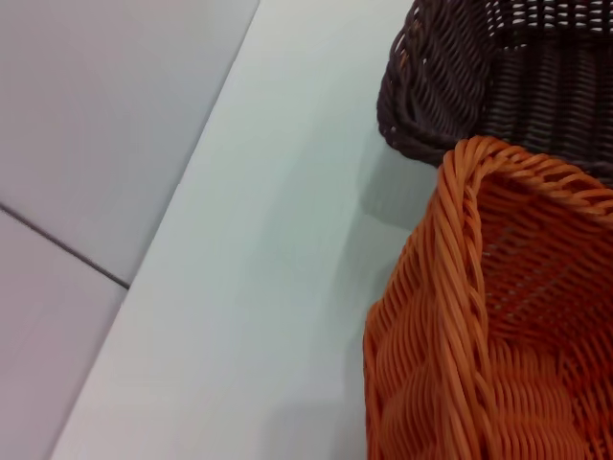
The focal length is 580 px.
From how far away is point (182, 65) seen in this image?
21.43 inches

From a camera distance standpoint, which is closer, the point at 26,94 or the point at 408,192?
the point at 26,94

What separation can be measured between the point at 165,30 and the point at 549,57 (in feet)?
1.086

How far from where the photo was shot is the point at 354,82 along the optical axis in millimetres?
552

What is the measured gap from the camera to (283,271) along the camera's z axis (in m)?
0.479

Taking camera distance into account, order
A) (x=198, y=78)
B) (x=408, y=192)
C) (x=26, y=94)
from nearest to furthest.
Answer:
(x=26, y=94) < (x=408, y=192) < (x=198, y=78)

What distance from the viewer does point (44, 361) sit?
45.3 cm

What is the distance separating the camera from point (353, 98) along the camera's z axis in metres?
0.545

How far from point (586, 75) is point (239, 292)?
0.338 meters

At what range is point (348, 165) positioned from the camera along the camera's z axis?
512 millimetres

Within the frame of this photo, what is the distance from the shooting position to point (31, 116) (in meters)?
0.412

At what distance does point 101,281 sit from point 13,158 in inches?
5.06

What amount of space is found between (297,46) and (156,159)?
0.616 ft

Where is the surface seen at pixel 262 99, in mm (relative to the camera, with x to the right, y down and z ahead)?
(-37, -132, 577)

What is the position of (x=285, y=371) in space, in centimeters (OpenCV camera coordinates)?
(-1.1, 10.4, 43.7)

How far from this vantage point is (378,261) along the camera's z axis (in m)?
0.459

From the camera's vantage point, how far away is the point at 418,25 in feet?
1.314

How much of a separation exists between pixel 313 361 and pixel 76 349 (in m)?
0.196

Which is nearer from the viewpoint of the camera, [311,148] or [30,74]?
[30,74]

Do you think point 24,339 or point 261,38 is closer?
point 24,339

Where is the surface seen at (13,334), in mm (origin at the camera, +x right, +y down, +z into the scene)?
(-206, 74, 425)

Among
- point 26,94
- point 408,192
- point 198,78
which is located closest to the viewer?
point 26,94

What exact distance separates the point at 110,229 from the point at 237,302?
0.126 m
